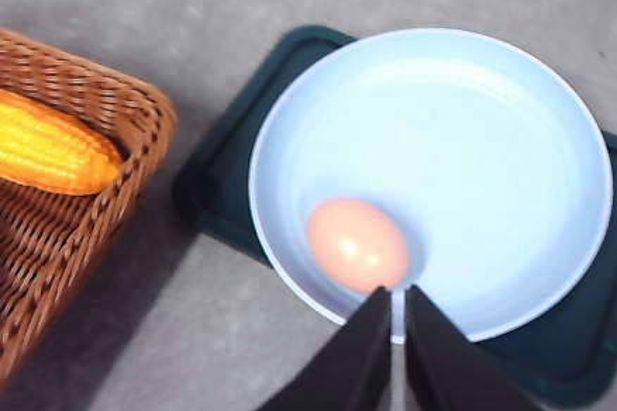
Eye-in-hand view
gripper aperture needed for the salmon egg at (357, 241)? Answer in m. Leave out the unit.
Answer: 0.057
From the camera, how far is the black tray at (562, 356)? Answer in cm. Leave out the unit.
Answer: 32.3
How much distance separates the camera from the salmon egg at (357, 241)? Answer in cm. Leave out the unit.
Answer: 32.0
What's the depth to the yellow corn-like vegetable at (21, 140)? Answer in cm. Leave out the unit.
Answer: 34.3
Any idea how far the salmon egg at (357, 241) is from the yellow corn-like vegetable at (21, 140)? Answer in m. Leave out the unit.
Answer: 0.189
